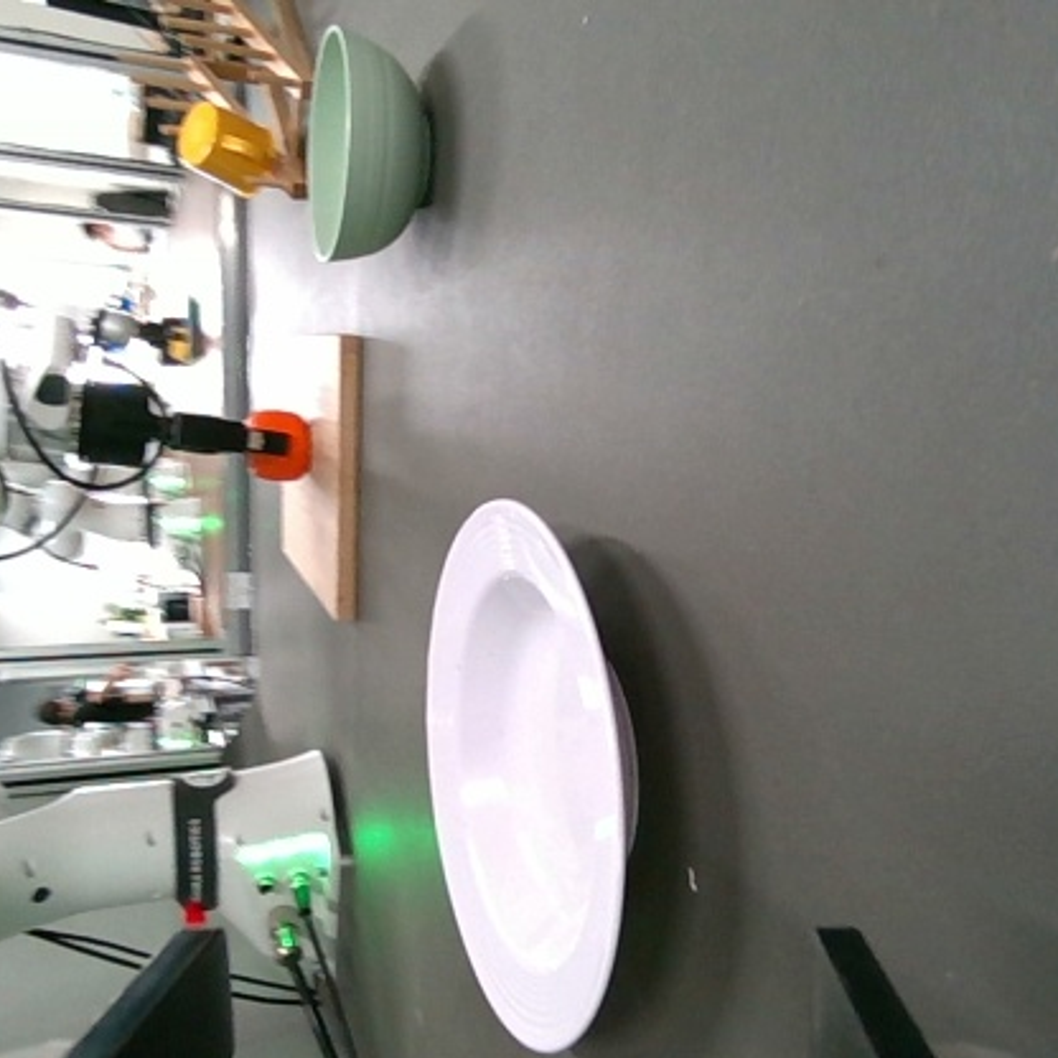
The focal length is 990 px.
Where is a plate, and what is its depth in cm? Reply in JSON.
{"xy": [530, 764], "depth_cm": 44.3}
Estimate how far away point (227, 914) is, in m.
0.920
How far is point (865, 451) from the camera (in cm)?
24.9
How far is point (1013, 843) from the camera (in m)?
0.211
